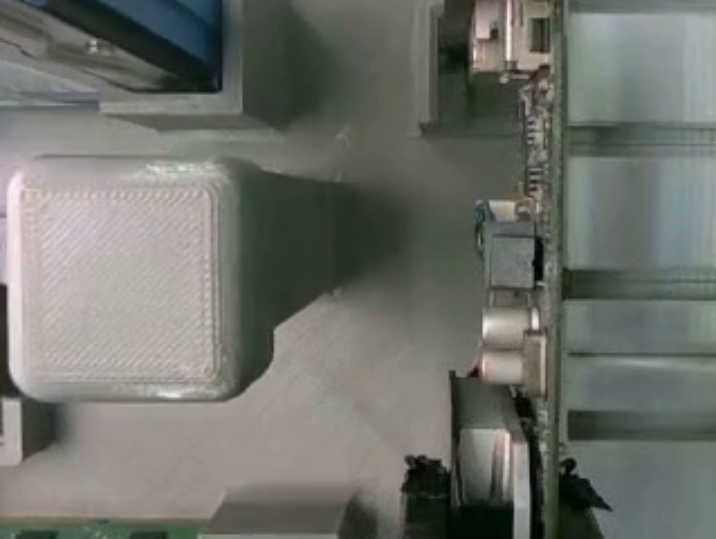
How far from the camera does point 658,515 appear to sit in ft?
0.806

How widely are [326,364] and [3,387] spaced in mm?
86

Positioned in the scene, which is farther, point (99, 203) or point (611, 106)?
point (611, 106)

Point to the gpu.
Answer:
(528, 126)

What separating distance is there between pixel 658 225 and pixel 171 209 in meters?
0.172

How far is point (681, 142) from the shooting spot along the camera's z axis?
9.33 inches

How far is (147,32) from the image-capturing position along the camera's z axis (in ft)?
0.553

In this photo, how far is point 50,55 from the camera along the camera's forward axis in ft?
0.539

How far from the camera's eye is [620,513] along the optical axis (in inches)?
9.71

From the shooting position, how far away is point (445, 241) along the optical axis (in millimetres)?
242

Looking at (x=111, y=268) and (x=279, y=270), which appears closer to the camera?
(x=111, y=268)

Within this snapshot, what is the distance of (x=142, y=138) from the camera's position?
24.5 cm

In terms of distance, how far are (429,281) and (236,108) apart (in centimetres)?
7.3

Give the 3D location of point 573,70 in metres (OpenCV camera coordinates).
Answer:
(0.060, -0.055, 0.239)

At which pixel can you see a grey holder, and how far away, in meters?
(277, 524), 0.235 meters

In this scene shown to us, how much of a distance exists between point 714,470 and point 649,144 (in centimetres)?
9.4

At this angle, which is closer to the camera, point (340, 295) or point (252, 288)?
point (252, 288)

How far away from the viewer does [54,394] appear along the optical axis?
0.355 feet

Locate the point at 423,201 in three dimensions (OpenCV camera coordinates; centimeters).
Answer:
(1.8, -1.9, 24.2)
